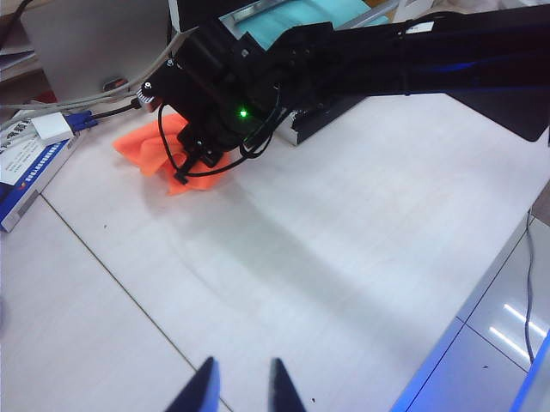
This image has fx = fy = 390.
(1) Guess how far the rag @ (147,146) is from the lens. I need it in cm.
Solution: Around 51.0 cm.
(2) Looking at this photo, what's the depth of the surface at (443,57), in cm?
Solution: Around 28.8 cm.
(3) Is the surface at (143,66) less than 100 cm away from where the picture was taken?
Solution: Yes.
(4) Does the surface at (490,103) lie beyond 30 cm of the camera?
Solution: Yes.
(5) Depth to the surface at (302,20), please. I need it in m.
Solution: Around 0.645 m.
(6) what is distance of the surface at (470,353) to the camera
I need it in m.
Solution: Around 1.220 m.
